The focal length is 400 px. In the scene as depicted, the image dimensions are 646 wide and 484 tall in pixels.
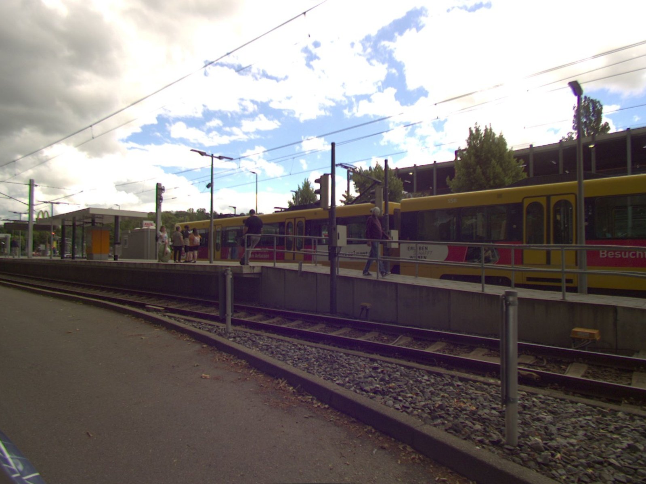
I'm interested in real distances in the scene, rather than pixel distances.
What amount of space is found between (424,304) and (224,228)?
57.3 feet

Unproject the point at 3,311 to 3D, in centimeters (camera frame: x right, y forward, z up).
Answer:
(-802, 1001, -170)

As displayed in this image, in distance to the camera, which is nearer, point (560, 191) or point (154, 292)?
point (560, 191)

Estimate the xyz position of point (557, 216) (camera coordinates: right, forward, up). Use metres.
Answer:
(7.01, 12.14, 0.74)

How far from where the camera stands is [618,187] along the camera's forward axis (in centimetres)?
1092

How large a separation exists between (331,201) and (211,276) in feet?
16.0

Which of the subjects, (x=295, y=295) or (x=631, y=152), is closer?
(x=295, y=295)

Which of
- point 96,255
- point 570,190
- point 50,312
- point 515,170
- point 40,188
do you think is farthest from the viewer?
point 40,188

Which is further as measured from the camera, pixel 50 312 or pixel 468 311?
pixel 50 312

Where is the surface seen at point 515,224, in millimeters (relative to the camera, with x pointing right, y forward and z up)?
(6027, 12680, 526)

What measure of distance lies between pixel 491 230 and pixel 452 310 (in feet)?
28.3

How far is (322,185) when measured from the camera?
9935 mm

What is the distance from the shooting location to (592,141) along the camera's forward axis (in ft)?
111

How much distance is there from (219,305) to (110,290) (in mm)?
7128

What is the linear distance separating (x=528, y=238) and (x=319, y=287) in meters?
6.94

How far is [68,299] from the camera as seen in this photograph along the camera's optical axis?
11.6 metres

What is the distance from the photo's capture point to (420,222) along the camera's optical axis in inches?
597

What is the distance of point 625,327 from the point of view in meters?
6.21

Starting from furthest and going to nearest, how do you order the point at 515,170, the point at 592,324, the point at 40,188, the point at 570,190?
1. the point at 40,188
2. the point at 515,170
3. the point at 570,190
4. the point at 592,324

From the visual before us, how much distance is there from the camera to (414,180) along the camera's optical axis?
44.6 m

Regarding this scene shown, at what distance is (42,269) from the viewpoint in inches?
1019

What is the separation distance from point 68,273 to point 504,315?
922 inches

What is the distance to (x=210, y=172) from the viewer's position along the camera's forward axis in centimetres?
1547
